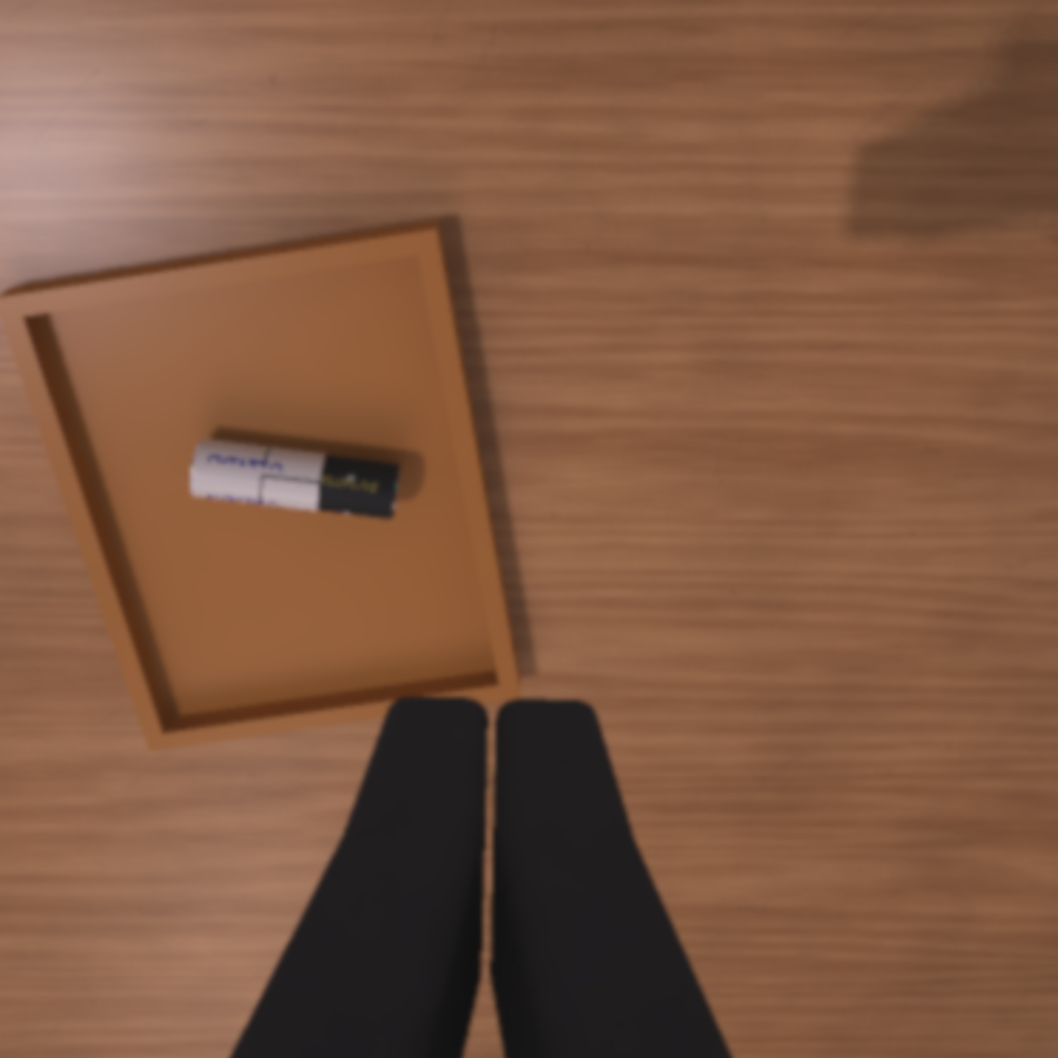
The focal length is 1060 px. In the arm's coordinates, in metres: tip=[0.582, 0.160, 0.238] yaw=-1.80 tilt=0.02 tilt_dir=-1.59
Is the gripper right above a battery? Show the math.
Battery: at (294, 479)
Going straight down, the gripper lands at: (485, 299)
Error right in the picture ≈ -0.046 m
Error up in the picture ≈ -0.041 m
Picture right, in the arm's axes = (cos(yaw), sin(yaw)) = (cos(-1.80), sin(-1.80)) = (-0.227, -0.974)
Picture up, in the arm's axes = (-sin(yaw), cos(yaw)) = (0.974, -0.227)
Move = error right × picture right + error up × picture up = -0.046 × (-0.227, -0.974) + (-0.041) × (0.974, -0.227) = (-0.029, 0.054) m
Goal = tip + move = (0.582, 0.160) + (-0.029, 0.054) = (0.553, 0.214) m
Distance to move = √((-0.029)² + 0.054²) = 0.061 m
Lined up (within 0.02 m)? 0.061 ≥ 0.02, so no
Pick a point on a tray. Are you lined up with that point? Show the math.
Tray: at (268, 578)
Going straight down, the gripper lands at: (485, 299)
Error right in the picture ≈ -0.057 m
Error up in the picture ≈ -0.078 m
Picture right, in the arm's axes = (cos(yaw), sin(yaw)) = (cos(-1.80), sin(-1.80)) = (-0.227, -0.974)
Picture up, in the arm's axes = (-sin(yaw), cos(yaw)) = (0.974, -0.227)
Move = error right × picture right + error up × picture up = -0.057 × (-0.227, -0.974) + (-0.078) × (0.974, -0.227) = (-0.063, 0.073) m
Goal = tip + move = (0.582, 0.160) + (-0.063, 0.073) = (0.519, 0.233) m
Distance to move = √((-0.063)² + 0.073²) = 0.096 m
Lined up (within 0.02 m)? 0.096 ≥ 0.02, so no
